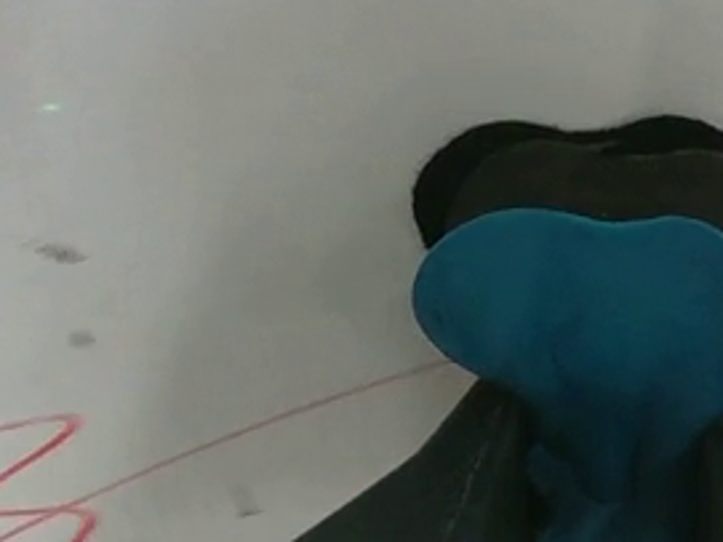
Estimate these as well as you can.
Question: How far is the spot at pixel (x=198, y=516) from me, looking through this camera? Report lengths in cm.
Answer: 16.7 centimeters

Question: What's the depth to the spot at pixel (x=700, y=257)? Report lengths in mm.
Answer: 110 millimeters

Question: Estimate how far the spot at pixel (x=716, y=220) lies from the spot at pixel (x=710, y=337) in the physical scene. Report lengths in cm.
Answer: 1.2 centimeters

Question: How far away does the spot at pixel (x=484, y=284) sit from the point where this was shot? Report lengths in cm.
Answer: 11.9 centimeters

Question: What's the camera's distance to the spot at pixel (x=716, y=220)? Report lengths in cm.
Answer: 11.3 centimeters

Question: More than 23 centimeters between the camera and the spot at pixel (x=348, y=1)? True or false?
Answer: false

